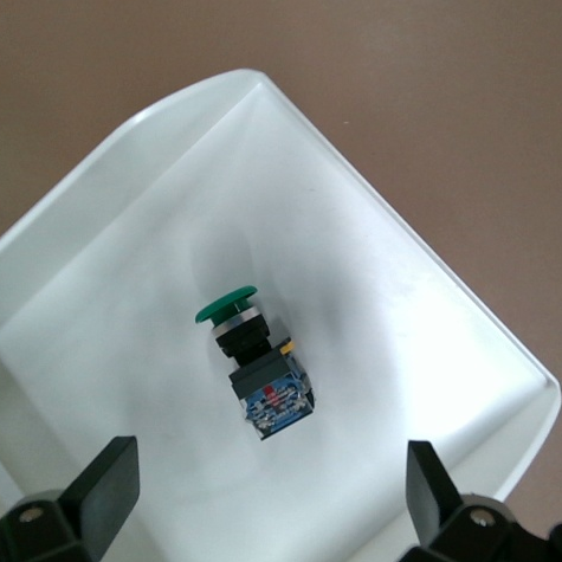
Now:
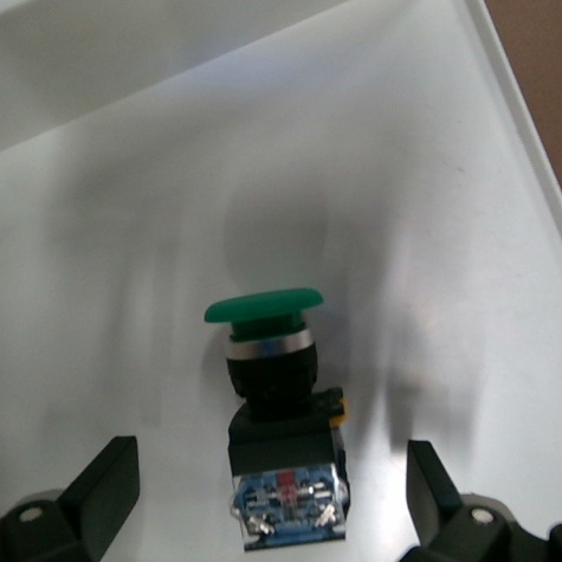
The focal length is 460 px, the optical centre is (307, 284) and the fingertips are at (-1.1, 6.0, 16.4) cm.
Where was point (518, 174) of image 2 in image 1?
[344, 180]
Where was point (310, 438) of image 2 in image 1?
[274, 363]
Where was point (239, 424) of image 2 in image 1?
[233, 371]
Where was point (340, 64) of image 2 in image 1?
[222, 162]
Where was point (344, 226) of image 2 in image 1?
[260, 245]
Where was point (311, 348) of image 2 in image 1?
[259, 315]
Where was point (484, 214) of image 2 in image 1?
[335, 209]
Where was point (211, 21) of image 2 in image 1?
[137, 173]
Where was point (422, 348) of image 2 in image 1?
[330, 293]
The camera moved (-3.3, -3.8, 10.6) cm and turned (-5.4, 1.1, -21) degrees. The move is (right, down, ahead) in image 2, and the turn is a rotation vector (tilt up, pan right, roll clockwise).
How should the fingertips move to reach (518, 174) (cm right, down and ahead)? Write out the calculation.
In image 1: (344, 180)
Lens distortion: small
Without the rotation = (344, 180) rotated by (5.4, -1.1, 21) degrees = (380, 154)
Parallax in x = 380 − 518 = -138 px
Pixels from centre = 380 − 307 = 73 px
Depth = (focal length × move right − pixels from centre × move ahead) / parallax = (460 × (-3.3) − 73 × 10.6) / (-138) = (-1518 − 773.8) / (-138) = -2291.8 / (-138) = 16.6 cm
Right of the camera = (x − centre x) × depth / focal length = (518 − 307) × 16.6 / 460 = 7.6 cm
Down from the camera = (y − centre y) × depth / focal length = (174 − 284) × 16.6 / 460 = -4.0 cm
From the fingertips = (right, down, depth) − fingertips = (7.6, -4.0, 16.6) − (-1.1, 6.0, 16.4) = (8.7, -10.0, 0.2) cm
Between the fingers? no
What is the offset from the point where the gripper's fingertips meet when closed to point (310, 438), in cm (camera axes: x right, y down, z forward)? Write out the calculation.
In image 1: (274, 363)
Lens distortion: small
Without the rotation = (274, 363) rotated by (5.4, -1.1, 21) degrees = (248, 302)
Parallax in y = 302 − 438 = -136 px
Pixels from centre = 302 − 284 = 18 px
Depth = (focal length × move down − pixels from centre × move ahead) / parallax = (460 × (-3.8) − 18 × 10.6) / (-136) = (-1748 − 190.8) / (-136) = -1938.8 / (-136) = 14.3 cm
Right of the camera = (x − centre x) × depth / focal length = (310 − 307) × 14.3 / 460 = 0.1 cm
Down from the camera = (y − centre y) × depth / focal length = (438 − 284) × 14.3 / 460 = 4.8 cm
From the fingertips = (right, down, depth) − fingertips = (0.1, 4.8, 14.3) − (-1.1, 6.0, 16.4) = (1.2, -1.2, -2.1) cm
Between the fingers? maybe
